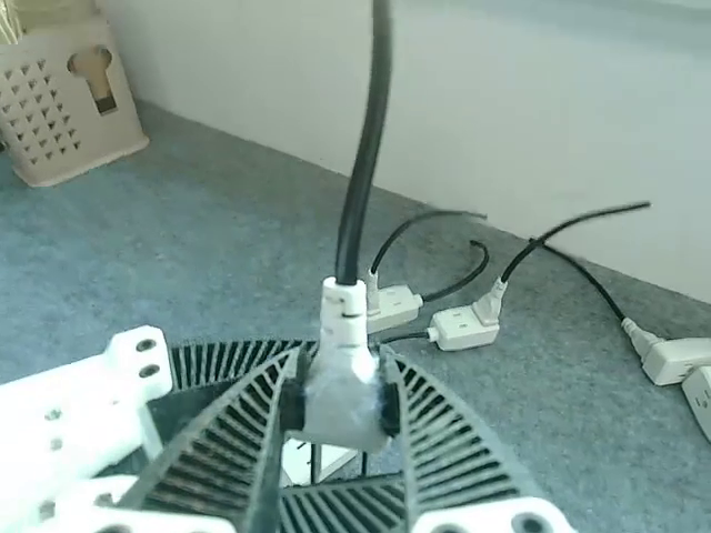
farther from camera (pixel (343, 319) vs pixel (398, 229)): Pixel (398, 229).
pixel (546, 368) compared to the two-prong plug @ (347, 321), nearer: The two-prong plug @ (347, 321).
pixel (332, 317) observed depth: 12 cm.
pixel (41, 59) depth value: 50 cm.
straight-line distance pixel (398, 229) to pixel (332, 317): 36 cm.
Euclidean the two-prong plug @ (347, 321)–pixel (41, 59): 54 cm.
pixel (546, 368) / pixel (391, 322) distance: 12 cm.
